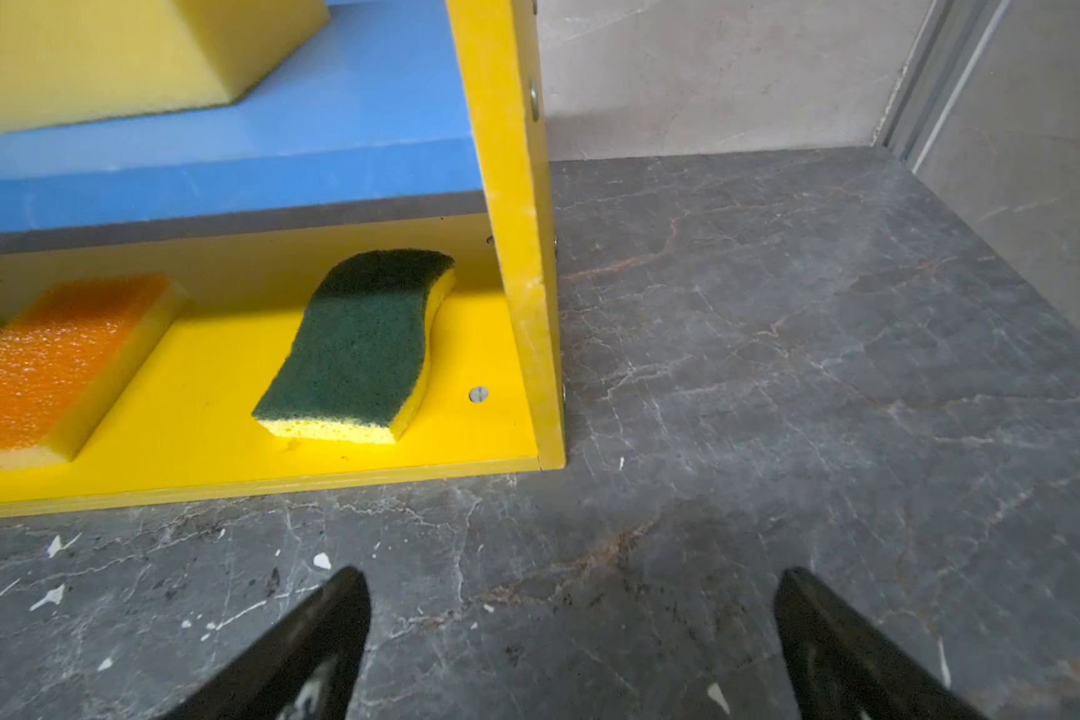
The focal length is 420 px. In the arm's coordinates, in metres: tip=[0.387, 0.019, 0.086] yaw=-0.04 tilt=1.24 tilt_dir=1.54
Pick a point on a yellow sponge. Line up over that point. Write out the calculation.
Yellow sponge: at (114, 41)
Where the gripper would land: (577, 660)
Gap right in the picture ≈ -0.106 m
Gap up in the picture ≈ 0.091 m
Picture right, in the arm's axes = (cos(yaw), sin(yaw)) = (cos(-0.04), sin(-0.04)) = (0.999, -0.040)
Picture up, in the arm's axes = (-sin(yaw), cos(yaw)) = (0.040, 0.999)
Move = gap right × picture right + gap up × picture up = -0.106 × (0.999, -0.040) + 0.091 × (0.040, 0.999) = (-0.102, 0.095) m
Target = tip + move = (0.387, 0.019) + (-0.102, 0.095) = (0.285, 0.114) m
Distance to move = √((-0.102)² + 0.095²) = 0.139 m
Already lined up (within 0.02 m)? 0.139 ≥ 0.02, so no
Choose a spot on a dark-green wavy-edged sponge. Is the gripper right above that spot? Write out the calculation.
Dark-green wavy-edged sponge: at (347, 387)
Where the gripper would land: (577, 660)
Gap right in the picture ≈ -0.104 m
Gap up in the picture ≈ 0.095 m
Picture right, in the arm's axes = (cos(yaw), sin(yaw)) = (cos(-0.04), sin(-0.04)) = (0.999, -0.040)
Picture up, in the arm's axes = (-sin(yaw), cos(yaw)) = (0.040, 0.999)
Move = gap right × picture right + gap up × picture up = -0.104 × (0.999, -0.040) + 0.095 × (0.040, 0.999) = (-0.100, 0.099) m
Target = tip + move = (0.387, 0.019) + (-0.100, 0.099) = (0.287, 0.118) m
Distance to move = √((-0.100)² + 0.099²) = 0.141 m
Lined up (within 0.02 m)? 0.141 ≥ 0.02, so no
